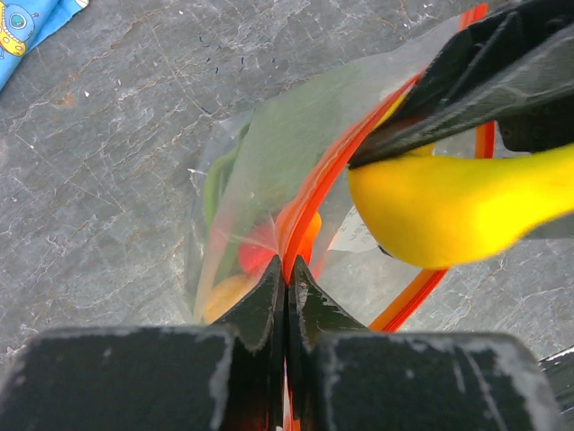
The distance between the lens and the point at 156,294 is 35.0 cm.
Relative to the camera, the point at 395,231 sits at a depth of 10.8 cm.
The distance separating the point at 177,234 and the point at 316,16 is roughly 26.6 cm.
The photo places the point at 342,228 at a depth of 36.3 cm.
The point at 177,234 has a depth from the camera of 35.2 cm.
